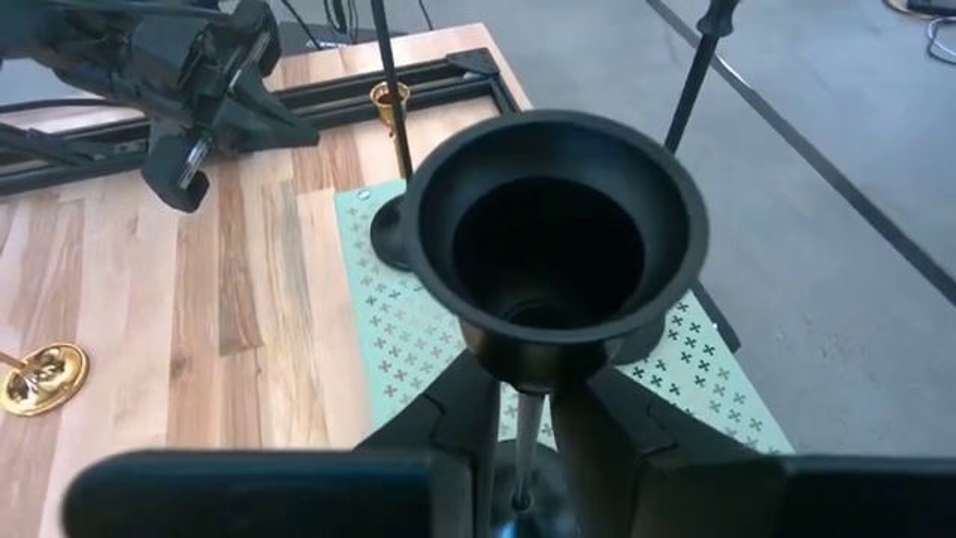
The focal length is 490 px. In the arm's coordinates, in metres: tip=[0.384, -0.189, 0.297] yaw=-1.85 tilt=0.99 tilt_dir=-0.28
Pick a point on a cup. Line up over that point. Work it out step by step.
Cup: at (551, 239)
Going straight down, the gripper lands at: (525, 354)
Gap right in the image ~ 0.004 m
Gap up in the image ~ 0.009 m
Image right, in the arm's axes = (cos(yaw), sin(yaw)) = (cos(-1.85), sin(-1.85)) = (-0.276, -0.961)
Image up, in the arm's axes = (-sin(yaw), cos(yaw)) = (0.961, -0.276)
Move = gap right * image right + gap up * image up = 0.004 * (-0.276, -0.961) + 0.009 * (0.961, -0.276) = (0.008, -0.006) m
Goal = tip + move = (0.384, -0.189) + (0.008, -0.006) = (0.392, -0.195) m
Length of the move = sqrt(0.008**2 + (-0.006)**2) = 0.010 m
Lined up before the move (within 0.02 m)? 0.010 < 0.02, so yes
